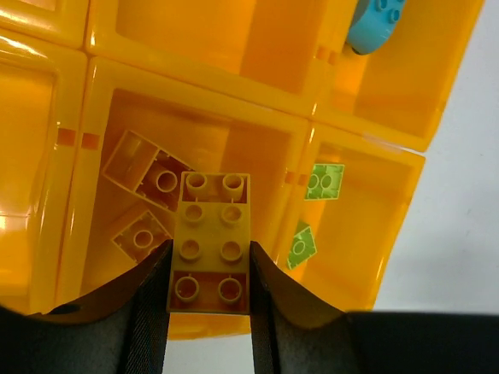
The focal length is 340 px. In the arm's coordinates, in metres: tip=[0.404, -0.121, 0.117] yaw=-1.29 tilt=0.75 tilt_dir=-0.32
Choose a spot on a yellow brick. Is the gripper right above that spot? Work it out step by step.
Yellow brick: pixel (208, 243)
Spot straight below the gripper: (211, 246)
Offset right in the image ≈ -0.005 m
Offset up in the image ≈ 0.007 m
Image right, in the arm's axes = (cos(yaw), sin(yaw)) = (cos(-1.29), sin(-1.29)) = (0.277, -0.961)
Image up, in the arm's axes = (-sin(yaw), cos(yaw)) = (0.961, 0.277)
Move = offset right · image right + offset up · image up = -0.005 · (0.277, -0.961) + 0.007 · (0.961, 0.277) = (0.005, 0.007) m
Target = tip + move = (0.404, -0.121) + (0.005, 0.007) = (0.409, -0.114) m
Length of the move = √(0.005² + 0.007²) = 0.009 m
Lined up (within 0.02 m)? 0.009 < 0.02, so yes
